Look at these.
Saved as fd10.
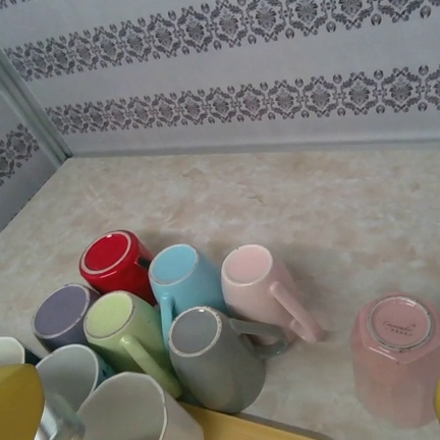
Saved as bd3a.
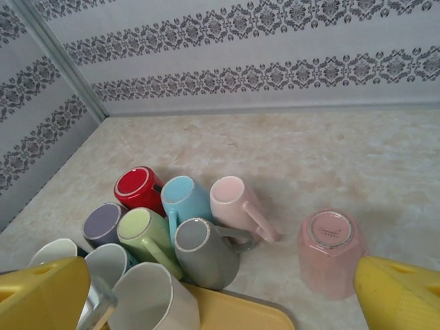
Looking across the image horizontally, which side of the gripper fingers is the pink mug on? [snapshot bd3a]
right
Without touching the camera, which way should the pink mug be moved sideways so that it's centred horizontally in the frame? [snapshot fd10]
left
